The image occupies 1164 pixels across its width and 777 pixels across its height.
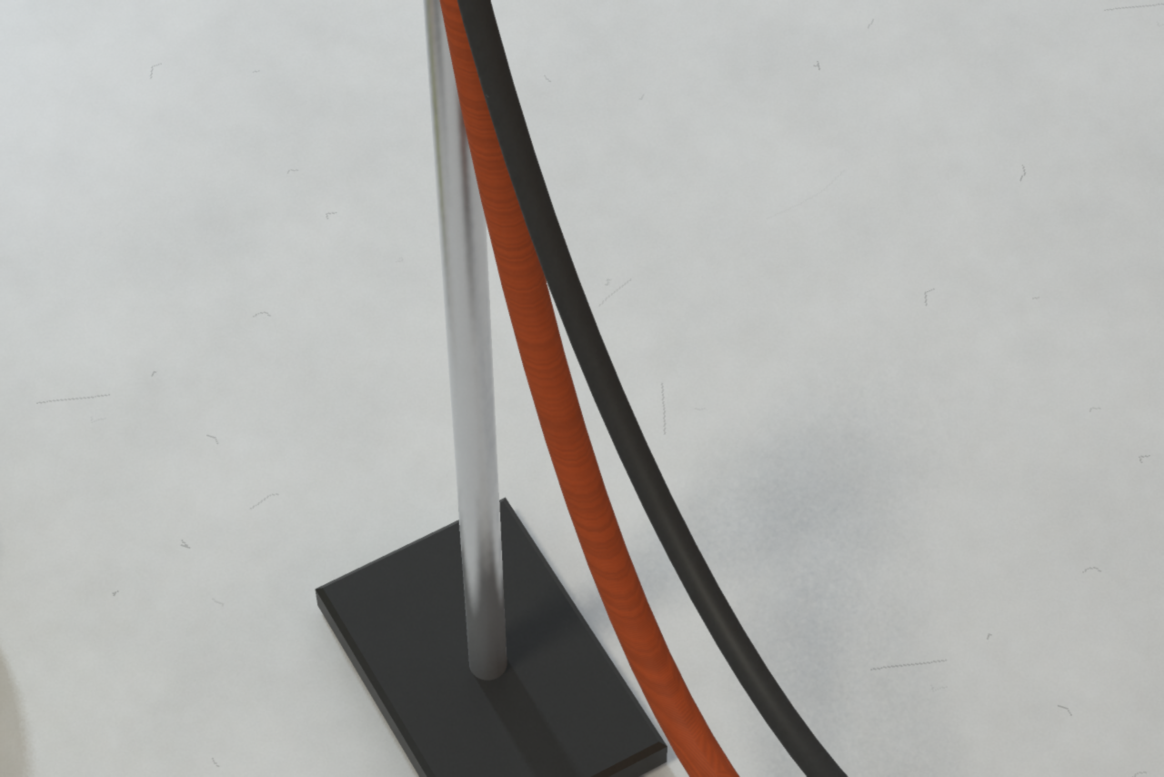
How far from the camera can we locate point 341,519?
98.5 cm

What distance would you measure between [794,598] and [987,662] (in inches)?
2.63

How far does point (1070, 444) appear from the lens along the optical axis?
1.001 metres

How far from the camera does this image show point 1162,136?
42.38 inches

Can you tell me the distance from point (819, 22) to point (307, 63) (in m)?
0.194

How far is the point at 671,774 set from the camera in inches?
36.70

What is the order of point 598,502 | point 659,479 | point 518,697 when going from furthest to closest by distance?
point 518,697 → point 598,502 → point 659,479

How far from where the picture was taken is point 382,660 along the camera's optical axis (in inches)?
36.93

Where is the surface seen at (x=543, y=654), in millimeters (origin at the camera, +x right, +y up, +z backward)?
(-12, -86, -939)

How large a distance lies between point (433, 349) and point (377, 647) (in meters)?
0.128

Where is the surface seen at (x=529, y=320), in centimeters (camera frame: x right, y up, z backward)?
(-1.3, 1.7, -71.5)

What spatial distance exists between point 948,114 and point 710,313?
128 millimetres

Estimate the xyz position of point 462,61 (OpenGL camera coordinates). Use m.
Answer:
(-0.027, 0.075, -0.668)

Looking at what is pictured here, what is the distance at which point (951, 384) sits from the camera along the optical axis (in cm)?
101.5

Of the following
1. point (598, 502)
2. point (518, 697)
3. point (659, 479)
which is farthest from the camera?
point (518, 697)

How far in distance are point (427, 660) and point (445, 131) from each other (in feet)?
0.916

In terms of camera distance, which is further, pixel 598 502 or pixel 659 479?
pixel 598 502

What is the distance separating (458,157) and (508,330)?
32.0cm

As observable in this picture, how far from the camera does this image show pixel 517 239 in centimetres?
70.1

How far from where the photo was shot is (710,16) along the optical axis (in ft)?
3.638

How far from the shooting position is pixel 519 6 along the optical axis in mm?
1112

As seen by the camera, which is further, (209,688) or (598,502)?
(209,688)
